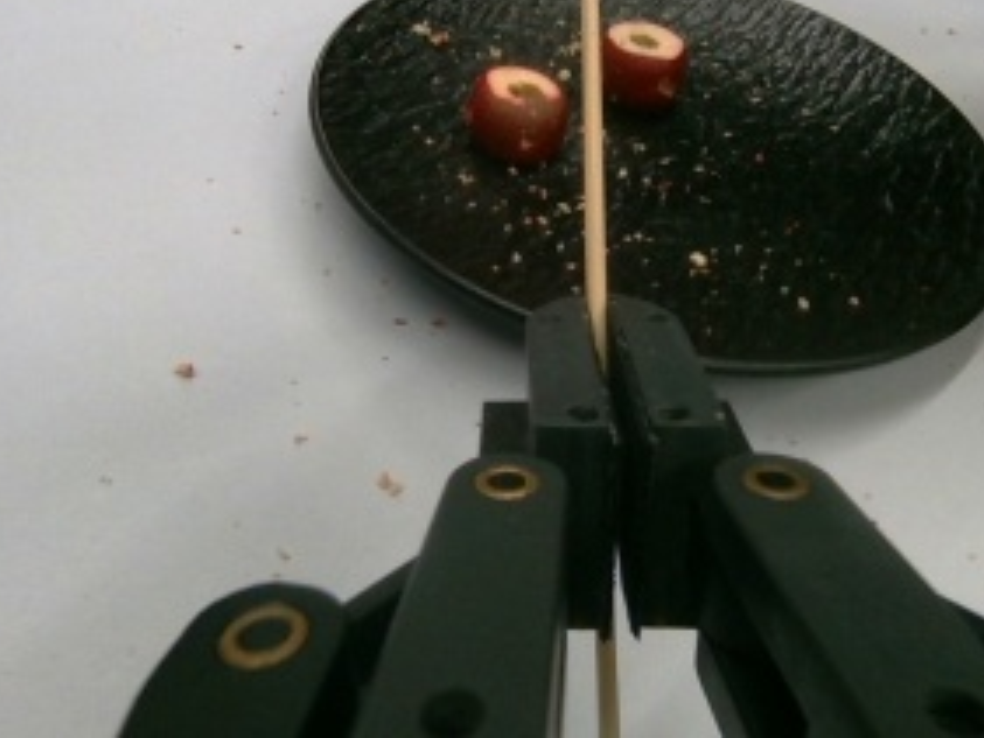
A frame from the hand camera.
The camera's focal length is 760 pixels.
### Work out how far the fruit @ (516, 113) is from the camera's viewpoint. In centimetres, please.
It's 21 centimetres away.

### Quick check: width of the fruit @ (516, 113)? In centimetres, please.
Close to 3 centimetres.

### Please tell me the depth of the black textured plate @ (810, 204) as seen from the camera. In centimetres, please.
I'd say 23 centimetres.

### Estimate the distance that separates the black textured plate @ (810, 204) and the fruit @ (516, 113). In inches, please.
It comes to 4 inches.

